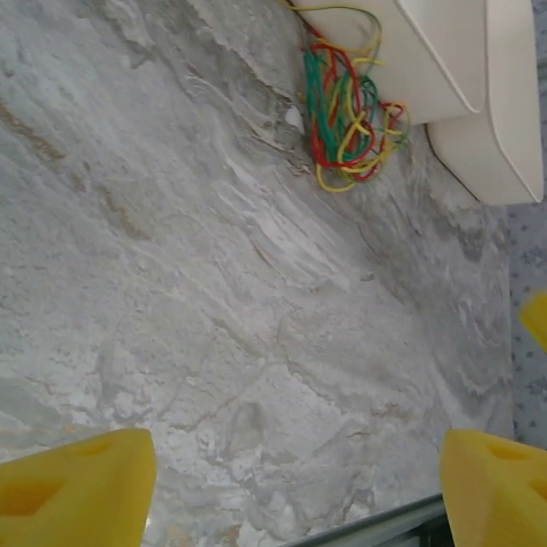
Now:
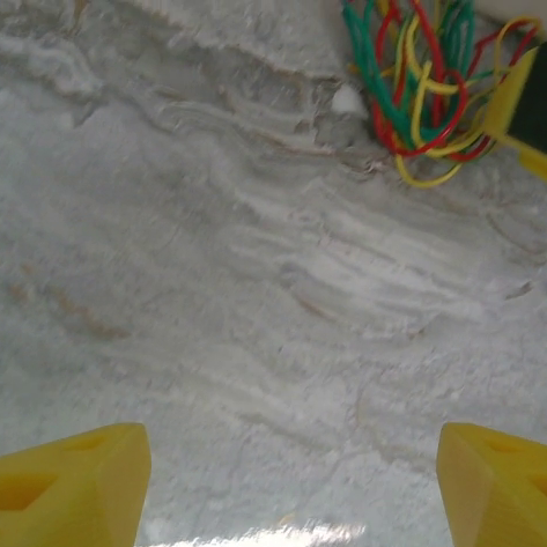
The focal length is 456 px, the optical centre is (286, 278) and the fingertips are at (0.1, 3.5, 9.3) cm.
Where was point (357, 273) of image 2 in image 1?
[287, 238]
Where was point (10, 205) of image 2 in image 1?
[81, 111]
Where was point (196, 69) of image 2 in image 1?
[211, 58]
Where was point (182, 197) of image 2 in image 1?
[193, 148]
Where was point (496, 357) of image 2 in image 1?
[353, 318]
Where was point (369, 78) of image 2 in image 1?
[314, 107]
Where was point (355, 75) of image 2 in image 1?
[300, 102]
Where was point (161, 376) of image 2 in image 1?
[167, 276]
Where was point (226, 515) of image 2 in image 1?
[196, 389]
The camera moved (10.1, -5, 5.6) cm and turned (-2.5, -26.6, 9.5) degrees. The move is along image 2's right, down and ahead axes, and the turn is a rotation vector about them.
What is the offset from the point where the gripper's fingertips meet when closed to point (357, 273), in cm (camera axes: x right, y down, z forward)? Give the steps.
In image 1: (287, 238)
Lens distortion: small
With the camera's turn undone = (287, 238) rotated by (2.5, 26.6, -9.5) degrees = (505, 193)
Shift in x = 505 − 357 = 148 px
Pixels from centre = 505 − 286 = 219 px
Depth = (focal length × move right − pixels from centre × move ahead) ÷ shift = (456 × 10.1 − 219 × 5.6) ÷ 148 = (4605.6 − 1226.4) ÷ 148 = 3379.2 ÷ 148 = 22.8 cm
Right of the camera = (x − centre x) × depth ÷ focal length = (357 − 286) × 22.8 ÷ 456 = 3.5 cm
Down from the camera = (y − centre y) × depth ÷ focal length = (273 − 278) × 22.8 ÷ 456 = -0.2 cm
From the fingertips = (right, down, depth) − fingertips = (3.5, -0.2, 22.8) − (0.1, 3.5, 9.3) = (3.4, -3.7, 13.5) cm
Between the fingers? no
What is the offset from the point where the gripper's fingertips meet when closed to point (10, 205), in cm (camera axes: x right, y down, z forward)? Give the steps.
In image 1: (81, 111)
Lens distortion: small
With the camera's turn undone = (81, 111) rotated by (2.5, 26.6, -9.5) degrees = (279, 122)
Shift in x = 279 − 10 = 269 px
Pixels from centre = 279 − 286 = -7 px
Depth = (focal length × move right − pixels from centre × move ahead) ÷ shift = (456 × 10.1 − (-7) × 5.6) ÷ 269 = (4605.6 − (-39.2)) ÷ 269 = 4644.8 ÷ 269 = 17.3 cm
Right of the camera = (x − centre x) × depth ÷ focal length = (10 − 286) × 17.3 ÷ 456 = -10.5 cm
Down from the camera = (y − centre y) × depth ÷ focal length = (205 − 278) × 17.3 ÷ 456 = -2.8 cm
From the fingertips = (right, down, depth) − fingertips = (-10.5, -2.8, 17.3) − (0.1, 3.5, 9.3) = (-10.6, -6.3, 8.0) cm
Between the fingers? no
